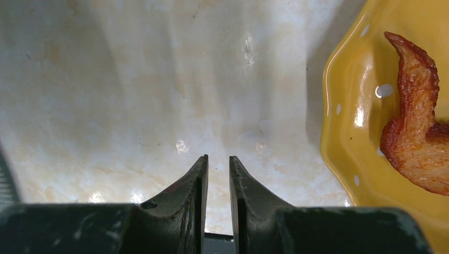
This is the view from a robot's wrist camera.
the on-screen vertical direction for getting the yellow plate near (360, 70) to the fried chicken wing is down
To be horizontally centred in the photo, the fried chicken wing would need to move left.
To reach the horizontal middle of the picture, the yellow plate near (360, 70) must slide left.
